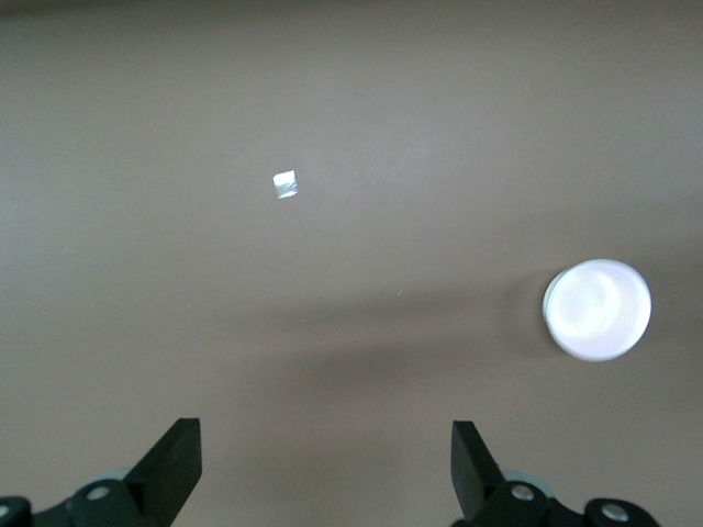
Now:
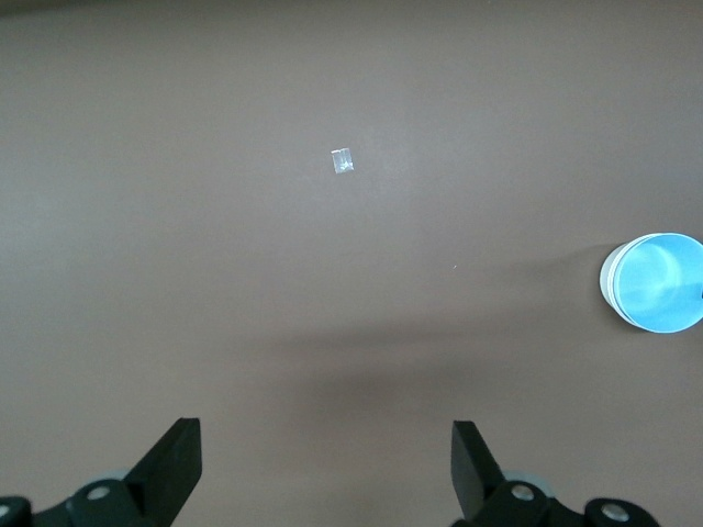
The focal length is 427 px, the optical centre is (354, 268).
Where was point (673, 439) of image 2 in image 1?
[610, 458]
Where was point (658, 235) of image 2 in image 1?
[598, 262]
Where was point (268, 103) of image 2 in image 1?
[210, 125]
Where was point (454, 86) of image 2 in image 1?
[397, 110]
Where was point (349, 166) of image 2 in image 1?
[293, 190]
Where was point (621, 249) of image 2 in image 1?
[562, 274]
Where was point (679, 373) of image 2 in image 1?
[617, 395]
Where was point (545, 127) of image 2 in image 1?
[489, 153]
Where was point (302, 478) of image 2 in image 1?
[250, 496]
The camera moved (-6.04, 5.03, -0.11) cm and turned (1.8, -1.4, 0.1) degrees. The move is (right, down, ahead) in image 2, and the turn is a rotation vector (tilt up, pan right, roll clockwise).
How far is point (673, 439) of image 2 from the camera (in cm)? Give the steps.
In image 1: (610, 458)
Lens distortion: small
Corrected for the turn = (610, 458) rotated by (-1.8, 1.4, -0.1) degrees = (629, 477)
Shift in x = 629 - 673 = -44 px
Pixels from centre = 629 - 354 = 275 px
Depth = (focal length * move right - pixels from centre * move ahead) / shift = (427 * (-6.04) - 275 * (-0.11)) / (-44) = (-2579.08 - (-30.25)) / (-44) = -2548.83 / (-44) = 57.9 cm
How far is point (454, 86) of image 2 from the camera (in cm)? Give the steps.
In image 1: (397, 110)
Lens distortion: small
Corrected for the turn = (397, 110) rotated by (-1.8, 1.4, -0.1) degrees = (407, 125)
Shift in x = 407 - 454 = -47 px
Pixels from centre = 407 - 354 = 53 px
Depth = (focal length * move right - pixels from centre * move ahead) / shift = (427 * (-6.04) - 53 * (-0.11)) / (-47) = (-2579.08 - (-5.83)) / (-47) = -2573.25 / (-47) = 54.8 cm
